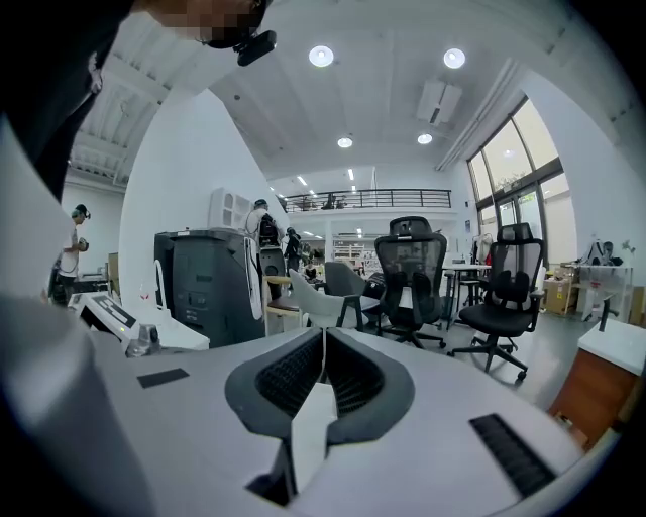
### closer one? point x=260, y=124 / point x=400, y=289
point x=400, y=289

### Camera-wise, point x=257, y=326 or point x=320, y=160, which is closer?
point x=257, y=326

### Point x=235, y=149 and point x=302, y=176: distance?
~4.40 m

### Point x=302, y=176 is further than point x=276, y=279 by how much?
~5.41 m

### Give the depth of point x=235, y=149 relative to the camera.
~2.56 m

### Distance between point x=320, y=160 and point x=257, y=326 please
~6.63 m

